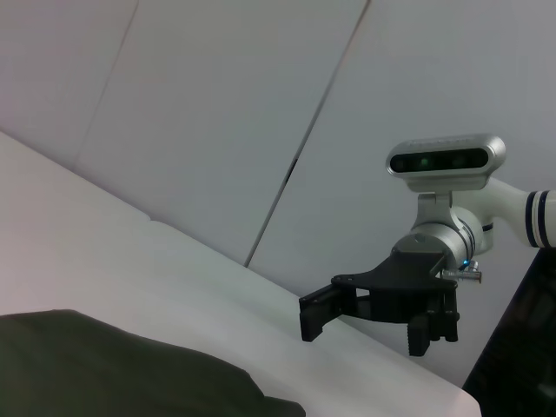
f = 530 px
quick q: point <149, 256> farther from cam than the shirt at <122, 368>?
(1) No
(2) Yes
(2)

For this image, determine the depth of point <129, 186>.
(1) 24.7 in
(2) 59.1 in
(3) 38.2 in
(3)

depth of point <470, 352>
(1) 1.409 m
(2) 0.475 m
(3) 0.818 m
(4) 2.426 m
(3)

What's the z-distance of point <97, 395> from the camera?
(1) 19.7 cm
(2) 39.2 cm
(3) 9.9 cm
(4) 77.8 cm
(2)

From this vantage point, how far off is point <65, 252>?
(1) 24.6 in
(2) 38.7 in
(1)

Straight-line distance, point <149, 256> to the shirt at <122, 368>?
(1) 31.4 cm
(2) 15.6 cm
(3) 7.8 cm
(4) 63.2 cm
(1)

